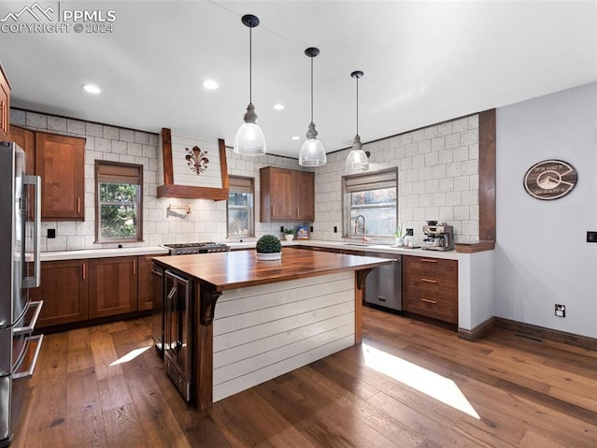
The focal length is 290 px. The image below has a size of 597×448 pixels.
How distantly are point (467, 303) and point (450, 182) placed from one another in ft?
5.38

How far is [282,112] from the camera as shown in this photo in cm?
363

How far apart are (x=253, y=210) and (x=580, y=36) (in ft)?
15.1

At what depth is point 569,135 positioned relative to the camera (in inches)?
117

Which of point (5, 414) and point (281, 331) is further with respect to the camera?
point (281, 331)

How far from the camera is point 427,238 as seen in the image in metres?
3.81

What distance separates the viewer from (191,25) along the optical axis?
1989 millimetres

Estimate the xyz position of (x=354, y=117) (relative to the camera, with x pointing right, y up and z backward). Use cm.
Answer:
(73, 139, -379)

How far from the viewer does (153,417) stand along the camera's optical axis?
1.86 metres

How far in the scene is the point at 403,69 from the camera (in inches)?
102

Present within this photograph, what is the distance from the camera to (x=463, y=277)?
10.3 feet

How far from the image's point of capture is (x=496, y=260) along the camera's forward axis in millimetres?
3540

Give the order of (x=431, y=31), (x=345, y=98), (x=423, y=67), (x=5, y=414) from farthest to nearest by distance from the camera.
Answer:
(x=345, y=98), (x=423, y=67), (x=431, y=31), (x=5, y=414)

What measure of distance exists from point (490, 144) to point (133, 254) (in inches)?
184

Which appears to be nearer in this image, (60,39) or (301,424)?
(301,424)

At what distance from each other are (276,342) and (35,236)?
1929mm

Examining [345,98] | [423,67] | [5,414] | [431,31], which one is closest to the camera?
[5,414]

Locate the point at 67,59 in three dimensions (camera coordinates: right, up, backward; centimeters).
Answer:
(-192, 137, -240)

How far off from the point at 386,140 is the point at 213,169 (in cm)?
285

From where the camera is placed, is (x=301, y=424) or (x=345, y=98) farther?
(x=345, y=98)

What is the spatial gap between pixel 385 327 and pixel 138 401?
2.59 m

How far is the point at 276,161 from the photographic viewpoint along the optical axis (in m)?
5.84

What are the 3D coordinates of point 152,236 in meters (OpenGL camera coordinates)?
(-2.20, -0.18, -4.37)
